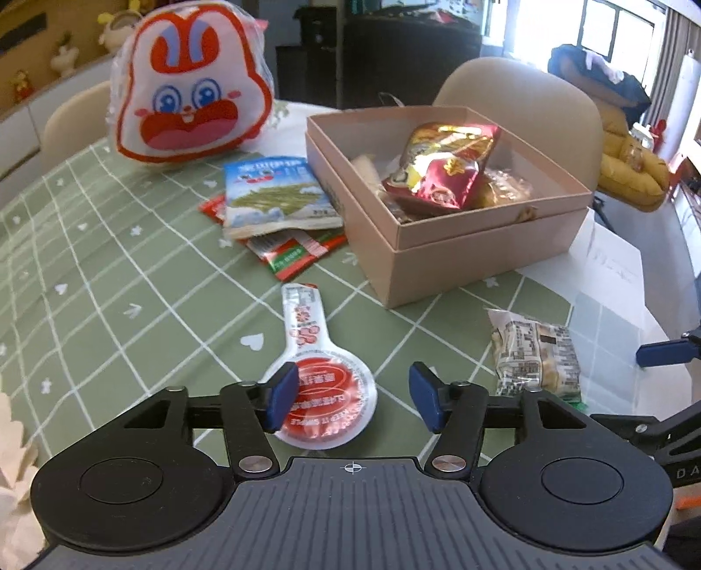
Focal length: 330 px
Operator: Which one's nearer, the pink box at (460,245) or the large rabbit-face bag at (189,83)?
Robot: the pink box
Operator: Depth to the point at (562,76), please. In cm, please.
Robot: 140.0cm
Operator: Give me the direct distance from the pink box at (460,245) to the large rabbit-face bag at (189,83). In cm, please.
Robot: 34.4cm
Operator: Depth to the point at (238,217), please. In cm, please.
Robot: 23.8cm
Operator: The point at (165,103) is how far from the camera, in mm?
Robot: 291mm
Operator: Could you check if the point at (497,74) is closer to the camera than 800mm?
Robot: yes
